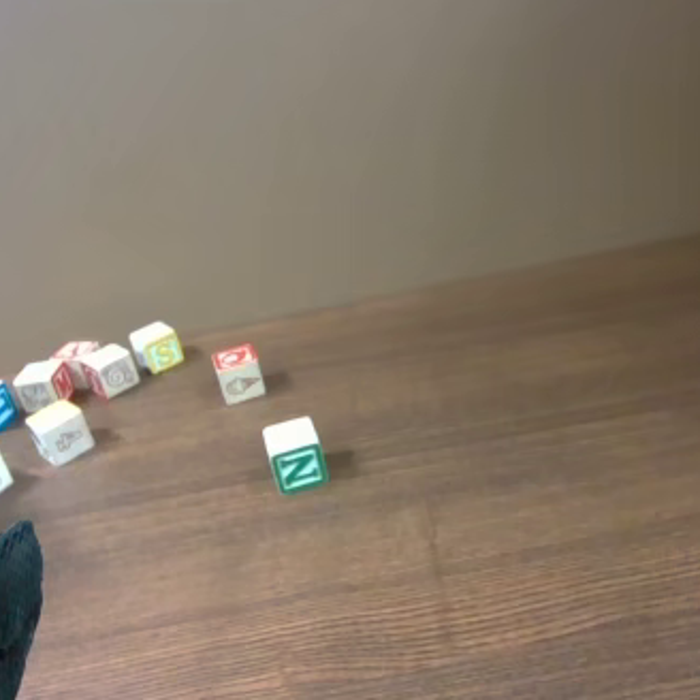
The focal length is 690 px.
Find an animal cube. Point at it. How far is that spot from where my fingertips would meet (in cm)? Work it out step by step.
Where the fingertips would meet: at (373, 568), depth ≈ 9.5 cm
Animal cube: at (289, 436), depth ≈ 40.8 cm
Ahead = object depth − fingertip depth = 40.8 − 9.5 = 31.3 cm
Right of the fingertips ≈ -5.0 cm
Down from the fingertips ≈ 3.7 cm
Total distance = √(ahead² + right² + down²) = √(31.3² + (-5.0)² + 3.7²) = 31.9 cm
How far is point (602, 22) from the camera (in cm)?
56.5
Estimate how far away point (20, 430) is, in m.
0.527
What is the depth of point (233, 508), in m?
0.403
